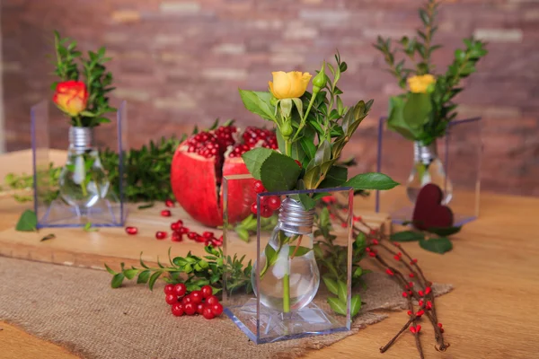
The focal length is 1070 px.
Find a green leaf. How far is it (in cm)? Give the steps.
Pixel: (371, 181)
Opposite edges: (346, 182), (398, 183)
Apparent span = sqrt((398 - 346)^2 + (183 - 182)^2) = 52 px
Physical span ≈ 4.5 cm
Distance = focal length * physical span / apparent span = 1070 * 4.5 / 52 = 92.6 cm
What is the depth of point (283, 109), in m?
0.916
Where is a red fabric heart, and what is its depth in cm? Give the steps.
Pixel: (431, 209)
Opposite edges: (427, 184), (434, 226)
Apparent span = sqrt((434 - 427)^2 + (226 - 184)^2) = 43 px
Physical span ≈ 5.1 cm
Distance = focal length * physical span / apparent span = 1070 * 5.1 / 43 = 126.9 cm
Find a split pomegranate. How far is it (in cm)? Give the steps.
Pixel: (211, 170)
Opposite edges: (189, 214), (249, 126)
Apparent span = sqrt((249 - 189)^2 + (214 - 126)^2) = 107 px
Physical span ≈ 12.2 cm
Distance = focal length * physical span / apparent span = 1070 * 12.2 / 107 = 122.0 cm
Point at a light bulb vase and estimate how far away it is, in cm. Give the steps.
Pixel: (284, 270)
Opposite edges: (280, 193), (286, 338)
Apparent span = sqrt((286 - 280)^2 + (338 - 193)^2) = 145 px
Physical span ≈ 12.8 cm
Distance = focal length * physical span / apparent span = 1070 * 12.8 / 145 = 94.5 cm
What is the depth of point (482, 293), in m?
1.065
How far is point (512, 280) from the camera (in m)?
1.111
